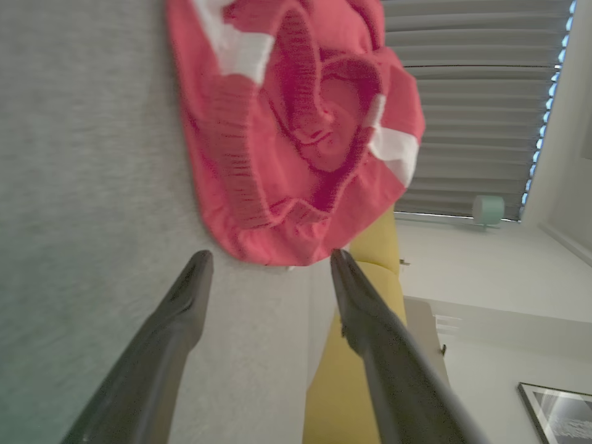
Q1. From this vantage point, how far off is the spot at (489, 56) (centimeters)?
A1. That's 311.3cm.

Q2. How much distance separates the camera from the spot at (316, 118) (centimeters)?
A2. The spot at (316, 118) sits about 16.4cm away.

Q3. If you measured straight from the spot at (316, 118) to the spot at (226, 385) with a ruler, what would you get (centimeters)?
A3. Close to 16.3cm.

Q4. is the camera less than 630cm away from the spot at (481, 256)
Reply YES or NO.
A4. YES

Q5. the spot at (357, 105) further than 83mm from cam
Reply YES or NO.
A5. YES

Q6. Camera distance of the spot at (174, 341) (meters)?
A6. About 0.069m.

